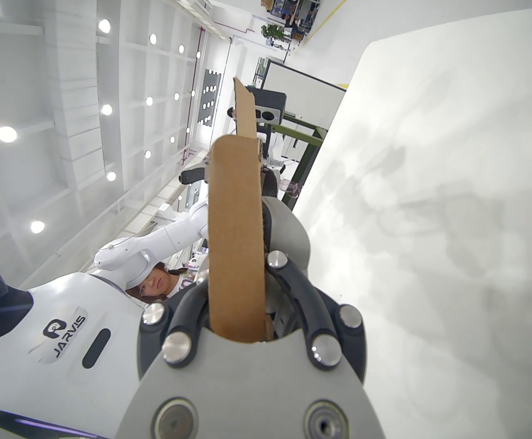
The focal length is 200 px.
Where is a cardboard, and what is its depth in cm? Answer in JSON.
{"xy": [237, 302], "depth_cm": 7.4}
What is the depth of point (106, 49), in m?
3.490
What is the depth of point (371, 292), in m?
0.278
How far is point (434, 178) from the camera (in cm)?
22.4
